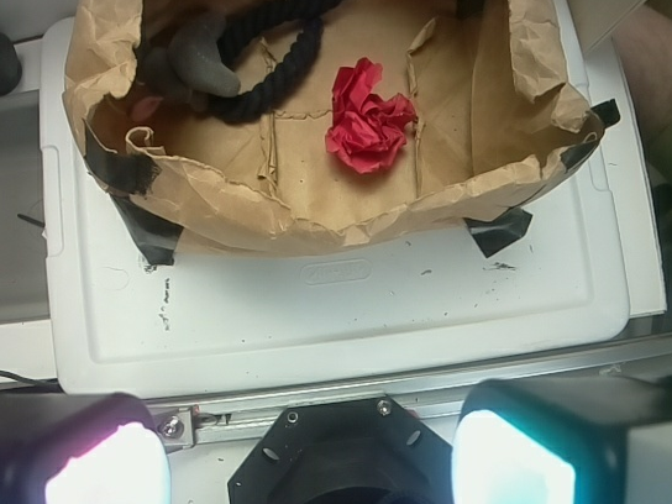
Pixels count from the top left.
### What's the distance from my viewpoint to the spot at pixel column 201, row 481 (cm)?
Estimated at 26.5 centimetres.

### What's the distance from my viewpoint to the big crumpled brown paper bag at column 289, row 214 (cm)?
Estimated at 15.0 centimetres.

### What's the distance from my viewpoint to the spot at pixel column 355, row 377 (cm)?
Estimated at 27.5 centimetres.

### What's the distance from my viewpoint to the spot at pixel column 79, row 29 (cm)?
Estimated at 17.9 centimetres.

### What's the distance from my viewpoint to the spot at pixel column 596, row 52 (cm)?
Estimated at 31.2 centimetres.

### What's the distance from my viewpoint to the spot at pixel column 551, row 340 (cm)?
Estimated at 28.5 centimetres.

